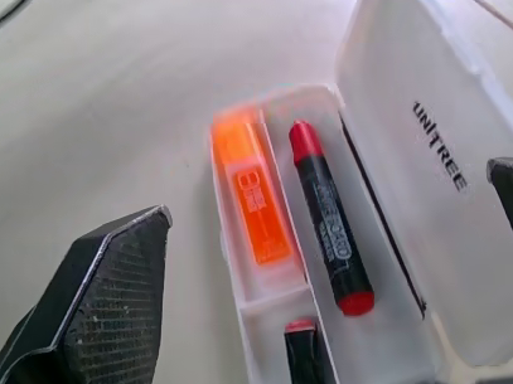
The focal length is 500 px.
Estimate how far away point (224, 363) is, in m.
0.228
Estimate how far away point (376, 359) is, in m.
0.223
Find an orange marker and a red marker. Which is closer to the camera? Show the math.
Orange marker: pixel (238, 151), depth ≈ 29.1 cm
Red marker: pixel (353, 293), depth ≈ 23.2 cm
Comparison: 23.2 < 29.1
Closer: red marker
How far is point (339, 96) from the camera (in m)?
0.324
